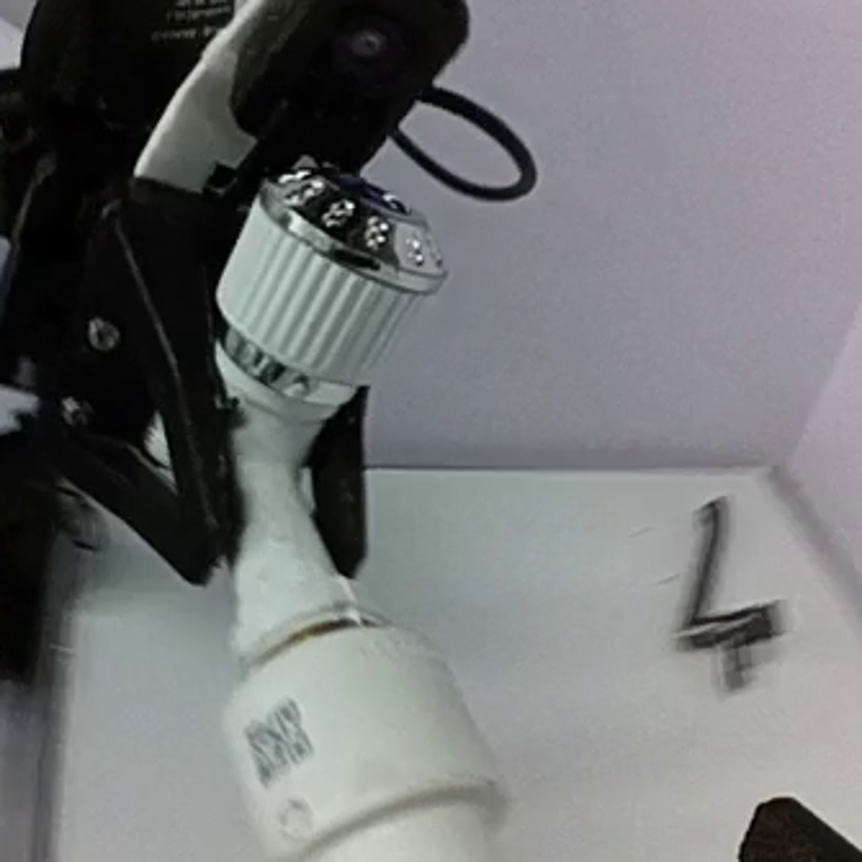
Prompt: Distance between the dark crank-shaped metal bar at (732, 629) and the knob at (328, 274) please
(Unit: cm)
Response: 62.9 cm.

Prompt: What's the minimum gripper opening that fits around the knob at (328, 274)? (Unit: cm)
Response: 3.3 cm.

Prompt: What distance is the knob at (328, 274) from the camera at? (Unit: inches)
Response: 5.7 in.

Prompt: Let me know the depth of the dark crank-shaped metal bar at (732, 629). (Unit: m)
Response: 0.661 m.

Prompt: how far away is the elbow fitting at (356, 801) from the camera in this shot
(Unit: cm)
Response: 10.2 cm.

